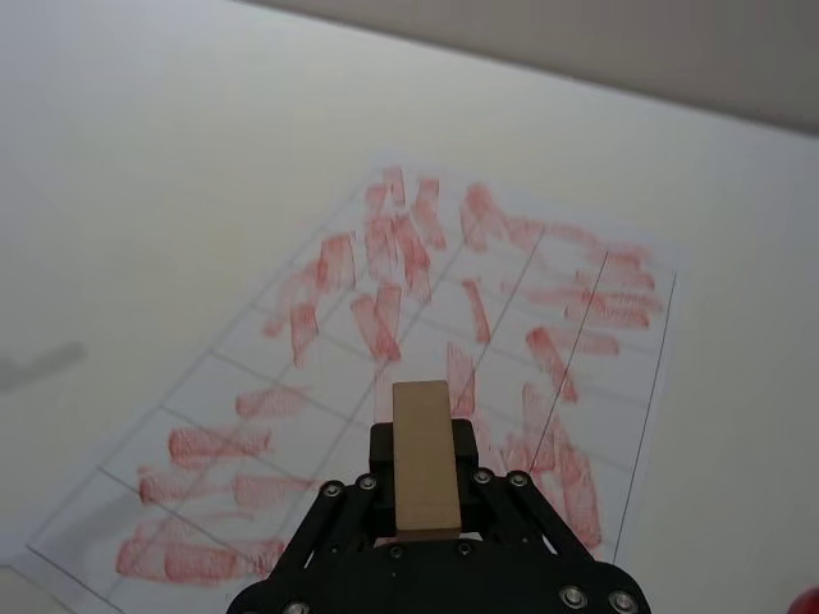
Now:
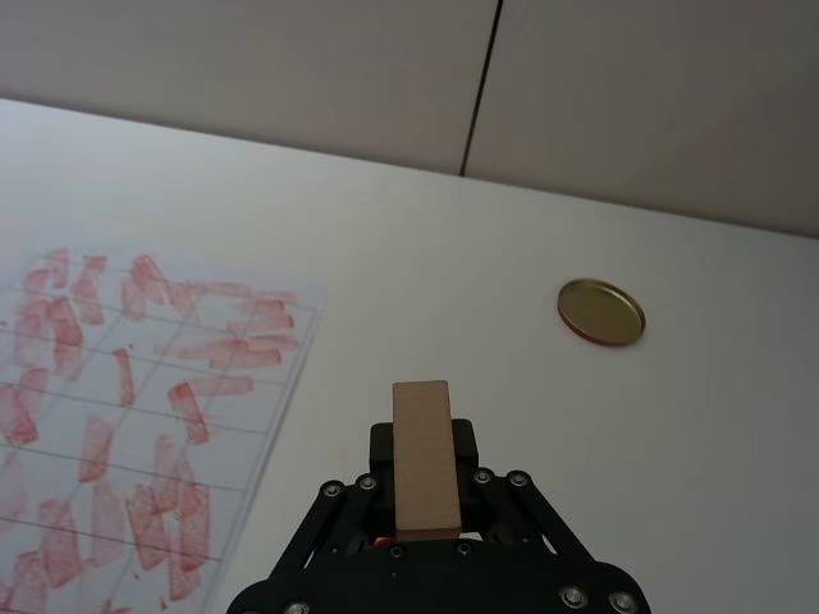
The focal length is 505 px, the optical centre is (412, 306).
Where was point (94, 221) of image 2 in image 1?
[421, 144]
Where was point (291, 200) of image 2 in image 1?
[620, 145]
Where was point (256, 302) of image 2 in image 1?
[604, 253]
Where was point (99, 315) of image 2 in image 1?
[441, 240]
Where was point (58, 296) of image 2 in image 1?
[399, 214]
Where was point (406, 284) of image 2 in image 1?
[780, 260]
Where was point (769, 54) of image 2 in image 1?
out of view
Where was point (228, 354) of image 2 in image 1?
[584, 306]
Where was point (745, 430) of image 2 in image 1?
out of view
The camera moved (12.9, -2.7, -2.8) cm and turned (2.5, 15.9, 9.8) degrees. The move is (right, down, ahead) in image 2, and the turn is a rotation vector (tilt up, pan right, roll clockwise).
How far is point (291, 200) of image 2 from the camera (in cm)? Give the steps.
Match in image 1: (620, 145)
Lens distortion: small
Corrected for the turn = (620, 145) rotated by (-2.5, -15.9, -9.8) degrees = (443, 159)
Parallax in x = 443 - 291 = 152 px
Pixels from centre = 443 - 412 = 31 px
Depth = (focal length * move right - pixels from centre * move ahead) / parallax = (505 * 12.9 - 31 * (-2.8)) / 152 = (6514.5 - (-86.8)) / 152 = 6601.3 / 152 = 43.4 cm
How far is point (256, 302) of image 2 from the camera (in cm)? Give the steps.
Match in image 1: (604, 253)
Lens distortion: small
Corrected for the turn = (604, 253) rotated by (-2.5, -15.9, -9.8) degrees = (447, 259)
Parallax in x = 447 - 256 = 191 px
Pixels from centre = 447 - 412 = 35 px
Depth = (focal length * move right - pixels from centre * move ahead) / parallax = (505 * 12.9 - 35 * (-2.8)) / 191 = (6514.5 - (-98)) / 191 = 6612.5 / 191 = 34.6 cm
